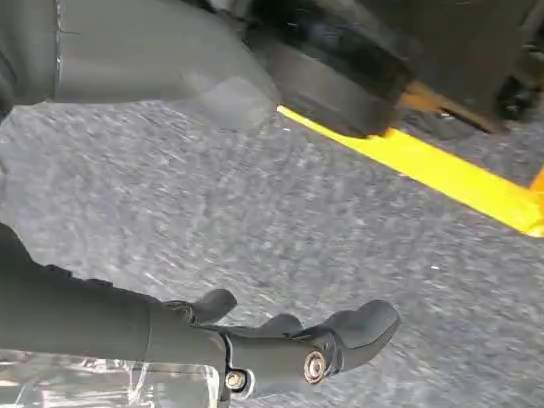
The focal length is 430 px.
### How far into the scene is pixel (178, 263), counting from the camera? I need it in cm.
Close to 92 centimetres.

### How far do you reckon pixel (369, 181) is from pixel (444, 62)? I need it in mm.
About 532 millimetres.

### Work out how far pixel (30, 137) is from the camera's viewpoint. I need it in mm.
Its depth is about 1068 millimetres.

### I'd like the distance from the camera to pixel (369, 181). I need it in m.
Estimated at 0.75 metres.

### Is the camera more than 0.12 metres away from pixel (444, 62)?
yes

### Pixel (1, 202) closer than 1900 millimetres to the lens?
yes

